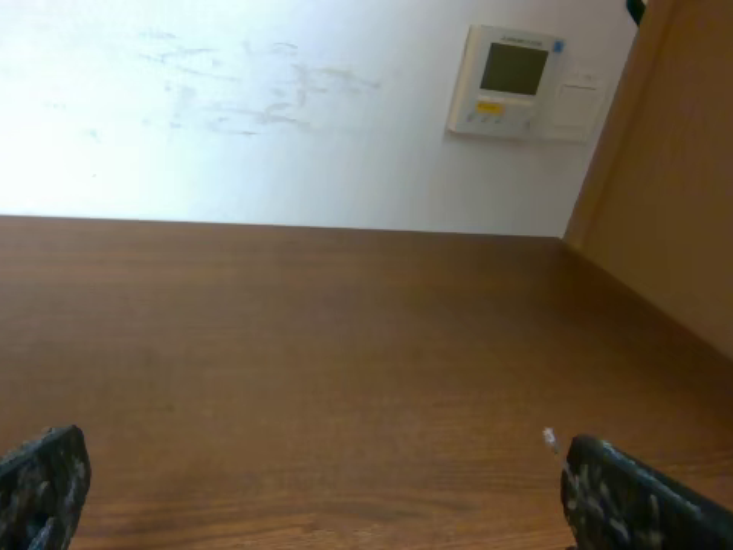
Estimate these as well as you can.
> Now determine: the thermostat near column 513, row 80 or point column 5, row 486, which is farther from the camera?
Looks like the thermostat near column 513, row 80.
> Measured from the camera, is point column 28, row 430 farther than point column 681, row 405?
no
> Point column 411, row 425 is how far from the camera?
Depth: 36.3 centimeters.
